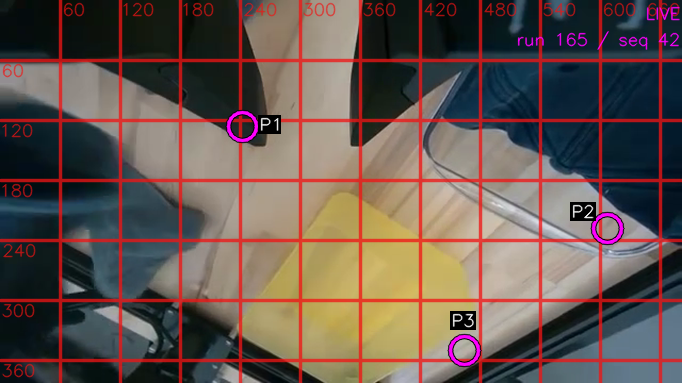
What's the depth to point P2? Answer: Around 31.5 centimetres.
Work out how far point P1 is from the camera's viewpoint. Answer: Around 8.9 centimetres.
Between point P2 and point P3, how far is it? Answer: Around 25.0 centimetres.
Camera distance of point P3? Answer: Around 46.6 centimetres.
